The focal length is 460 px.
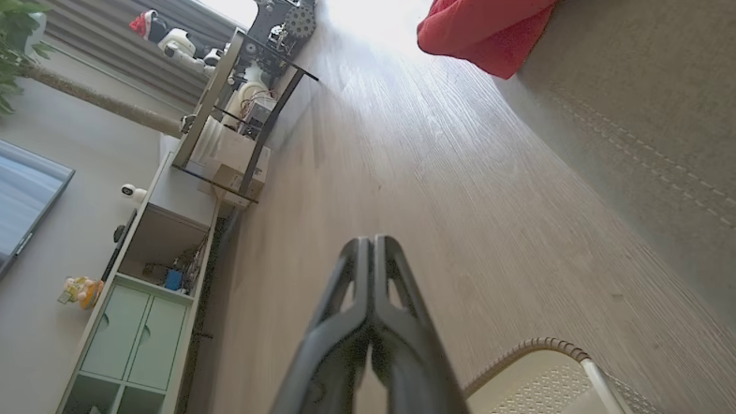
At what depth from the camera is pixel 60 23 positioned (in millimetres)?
3458

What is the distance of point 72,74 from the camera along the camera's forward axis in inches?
131.97

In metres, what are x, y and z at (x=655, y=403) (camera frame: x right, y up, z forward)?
(0.293, -0.200, 0.488)

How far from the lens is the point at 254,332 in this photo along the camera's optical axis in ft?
5.676

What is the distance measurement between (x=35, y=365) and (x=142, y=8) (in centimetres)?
274.0

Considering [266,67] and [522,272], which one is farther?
[266,67]

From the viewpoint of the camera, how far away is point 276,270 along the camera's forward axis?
179.1cm

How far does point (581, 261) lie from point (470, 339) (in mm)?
223

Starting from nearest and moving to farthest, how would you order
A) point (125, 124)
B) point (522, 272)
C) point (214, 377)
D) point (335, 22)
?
point (522, 272) → point (214, 377) → point (335, 22) → point (125, 124)

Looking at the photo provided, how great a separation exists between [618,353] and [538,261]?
6.91 inches

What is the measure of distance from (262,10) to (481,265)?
10.076ft

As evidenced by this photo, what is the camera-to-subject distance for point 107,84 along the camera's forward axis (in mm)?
3462

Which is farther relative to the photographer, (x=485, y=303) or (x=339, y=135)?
(x=339, y=135)

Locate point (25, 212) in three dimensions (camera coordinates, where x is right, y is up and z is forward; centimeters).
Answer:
(-167.5, -2.7, 227.4)

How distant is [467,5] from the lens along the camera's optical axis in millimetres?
308

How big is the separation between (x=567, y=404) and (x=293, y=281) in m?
1.189

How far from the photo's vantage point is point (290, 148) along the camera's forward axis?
94.74 inches

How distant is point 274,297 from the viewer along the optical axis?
1.684m

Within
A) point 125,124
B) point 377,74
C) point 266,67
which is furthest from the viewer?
point 266,67

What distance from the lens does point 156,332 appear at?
74.67 inches

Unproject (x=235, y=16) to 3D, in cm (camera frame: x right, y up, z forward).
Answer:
(-108.3, 155.1, 372.4)

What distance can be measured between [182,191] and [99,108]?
128.2 cm

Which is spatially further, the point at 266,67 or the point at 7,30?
the point at 266,67
